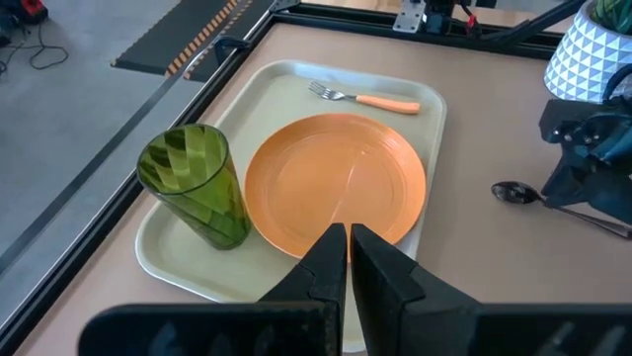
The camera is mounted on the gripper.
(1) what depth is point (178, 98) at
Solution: 209.9 cm
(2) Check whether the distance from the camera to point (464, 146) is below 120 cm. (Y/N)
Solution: Y
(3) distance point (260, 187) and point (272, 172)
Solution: 3.2 cm
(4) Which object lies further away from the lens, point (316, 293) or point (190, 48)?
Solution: point (190, 48)
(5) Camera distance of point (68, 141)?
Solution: 195.0 cm
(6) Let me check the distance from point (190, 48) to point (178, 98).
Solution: 55.8 cm
